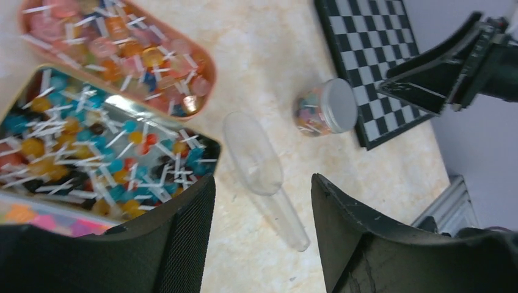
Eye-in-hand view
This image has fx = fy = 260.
1. Should the TCP slide left or right to align with the small jar?
right
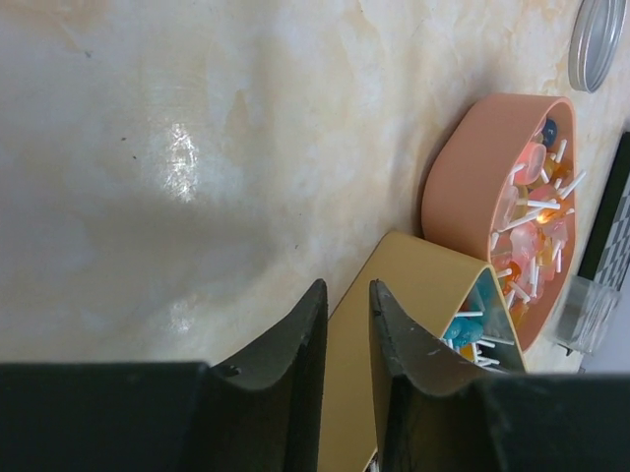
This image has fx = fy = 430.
2. Should the TCP slide left or right to align with the round metal lid?
right
